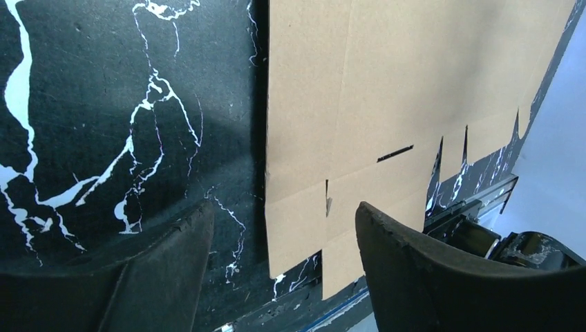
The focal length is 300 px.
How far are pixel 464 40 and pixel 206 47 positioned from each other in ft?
0.840

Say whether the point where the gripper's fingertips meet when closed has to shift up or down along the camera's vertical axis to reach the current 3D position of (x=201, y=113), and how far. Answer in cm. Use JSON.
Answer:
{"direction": "up", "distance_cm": 4.5}

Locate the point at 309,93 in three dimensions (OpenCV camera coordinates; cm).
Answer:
(1.3, -4.5, 18.1)

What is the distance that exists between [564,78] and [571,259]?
351 millimetres

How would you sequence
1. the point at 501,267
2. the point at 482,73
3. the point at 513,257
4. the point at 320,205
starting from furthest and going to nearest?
the point at 513,257
the point at 482,73
the point at 320,205
the point at 501,267

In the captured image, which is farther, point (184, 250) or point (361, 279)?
point (361, 279)

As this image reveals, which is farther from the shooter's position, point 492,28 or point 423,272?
point 492,28

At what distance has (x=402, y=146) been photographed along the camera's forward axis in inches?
10.95

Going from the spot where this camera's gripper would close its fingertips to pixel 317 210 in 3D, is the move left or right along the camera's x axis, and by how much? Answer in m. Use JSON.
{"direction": "right", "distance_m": 0.025}

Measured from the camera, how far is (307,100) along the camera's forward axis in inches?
7.15

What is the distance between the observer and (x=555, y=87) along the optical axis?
541 millimetres

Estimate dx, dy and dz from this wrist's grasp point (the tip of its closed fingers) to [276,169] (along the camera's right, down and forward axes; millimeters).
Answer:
(-5, -17, 31)

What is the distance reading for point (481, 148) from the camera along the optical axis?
0.416m

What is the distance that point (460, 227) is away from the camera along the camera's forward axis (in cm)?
45.3

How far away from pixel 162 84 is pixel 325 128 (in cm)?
10.8

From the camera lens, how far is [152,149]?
13.7 cm

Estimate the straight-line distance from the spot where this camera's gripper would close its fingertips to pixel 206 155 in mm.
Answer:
47

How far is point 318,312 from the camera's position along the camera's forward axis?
30.6cm

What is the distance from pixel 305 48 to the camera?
0.546ft

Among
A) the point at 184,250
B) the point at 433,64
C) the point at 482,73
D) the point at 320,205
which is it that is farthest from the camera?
the point at 482,73

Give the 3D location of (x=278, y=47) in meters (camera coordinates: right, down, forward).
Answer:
(-0.004, -0.060, 0.147)

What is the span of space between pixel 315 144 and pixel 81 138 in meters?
0.130

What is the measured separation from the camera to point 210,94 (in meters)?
0.145

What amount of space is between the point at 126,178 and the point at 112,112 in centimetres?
3.1

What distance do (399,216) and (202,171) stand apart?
243 millimetres

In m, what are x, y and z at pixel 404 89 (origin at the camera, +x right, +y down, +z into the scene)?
(0.096, -0.065, 0.244)

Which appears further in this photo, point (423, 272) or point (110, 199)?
point (110, 199)
